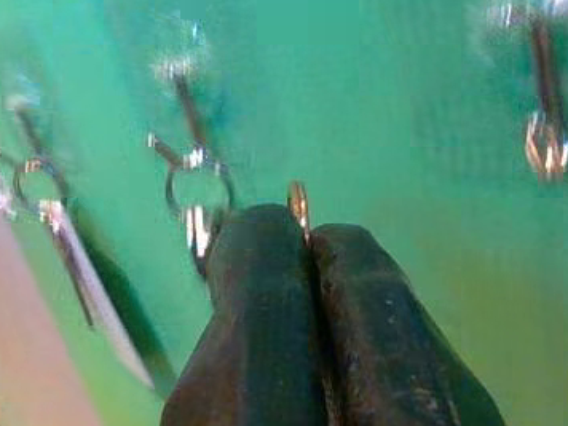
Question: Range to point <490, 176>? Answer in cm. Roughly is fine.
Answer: 12

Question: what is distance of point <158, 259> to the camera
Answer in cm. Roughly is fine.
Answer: 22

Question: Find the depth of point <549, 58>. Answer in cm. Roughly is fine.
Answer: 10

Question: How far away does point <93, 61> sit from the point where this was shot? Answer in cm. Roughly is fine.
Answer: 19

